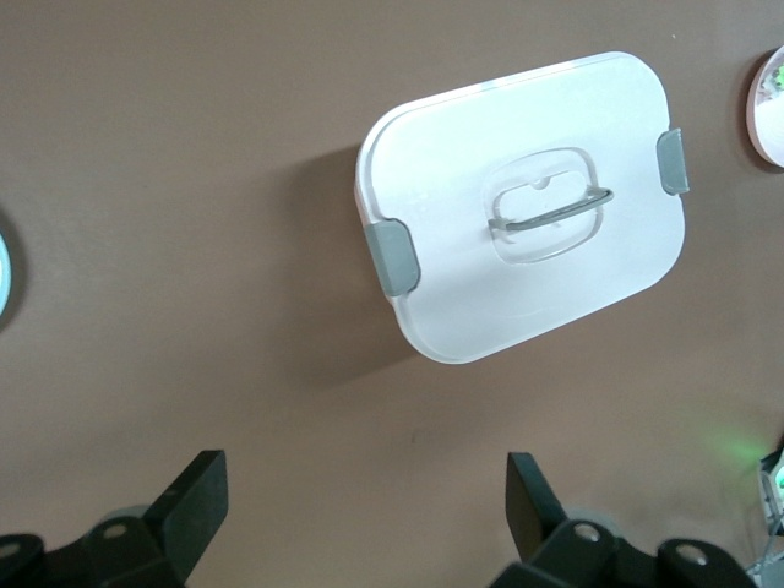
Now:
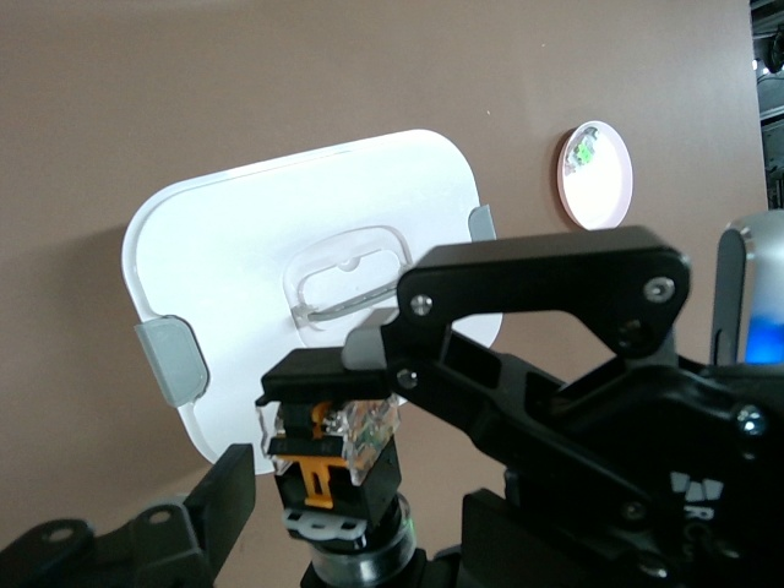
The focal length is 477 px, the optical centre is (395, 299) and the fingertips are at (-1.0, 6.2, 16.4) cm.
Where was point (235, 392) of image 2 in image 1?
[440, 289]
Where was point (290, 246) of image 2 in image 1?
[490, 164]
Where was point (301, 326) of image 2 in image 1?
[496, 237]
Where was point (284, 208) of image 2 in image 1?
[488, 129]
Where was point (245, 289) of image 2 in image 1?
[452, 201]
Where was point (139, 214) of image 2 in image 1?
[373, 131]
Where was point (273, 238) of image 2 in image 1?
[477, 156]
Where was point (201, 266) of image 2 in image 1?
[419, 178]
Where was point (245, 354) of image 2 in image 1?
[449, 257]
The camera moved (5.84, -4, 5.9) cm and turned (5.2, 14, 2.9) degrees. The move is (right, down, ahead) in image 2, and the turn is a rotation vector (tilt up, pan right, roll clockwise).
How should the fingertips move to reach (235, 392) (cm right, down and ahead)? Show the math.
Same point in image 1: (440, 289)
Lens distortion: small
With the camera's turn undone = (440, 289) rotated by (-5.2, -14, -2.9) degrees = (323, 333)
Shift in x = 323 - 235 = 88 px
Pixels from centre = 323 - 395 = -72 px
Depth = (focal length * move right - pixels from centre * move ahead) / shift = (477 * 5.84 - (-72) * 5.9) / 88 = (2785.68 - (-424.8)) / 88 = 3210.48 / 88 = 36.5 cm
Right of the camera = (x - centre x) * depth / focal length = (235 - 395) * 36.5 / 477 = -12.2 cm
Down from the camera = (y - centre y) * depth / focal length = (392 - 299) * 36.5 / 477 = 7.1 cm
From the fingertips = (right, down, depth) - fingertips = (-12.2, 7.1, 36.5) - (-1.0, 6.2, 16.4) = (-11.2, 0.9, 20.1) cm
Between the fingers? no
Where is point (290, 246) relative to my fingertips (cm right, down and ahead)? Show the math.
Same point in image 1: (490, 164)
Lens distortion: small
With the camera's turn undone = (490, 164) rotated by (-5.2, -14, -2.9) degrees = (366, 210)
Shift in x = 366 - 290 = 76 px
Pixels from centre = 366 - 395 = -29 px
Depth = (focal length * move right - pixels from centre * move ahead) / shift = (477 * 5.84 - (-29) * 5.9) / 76 = (2785.68 - (-171.1)) / 76 = 2956.78 / 76 = 38.9 cm
Right of the camera = (x - centre x) * depth / focal length = (290 - 395) * 38.9 / 477 = -8.6 cm
Down from the camera = (y - centre y) * depth / focal length = (246 - 299) * 38.9 / 477 = -4.3 cm
From the fingertips = (right, down, depth) - fingertips = (-8.6, -4.3, 38.9) - (-1.0, 6.2, 16.4) = (-7.6, -10.5, 22.5) cm
Between the fingers? no
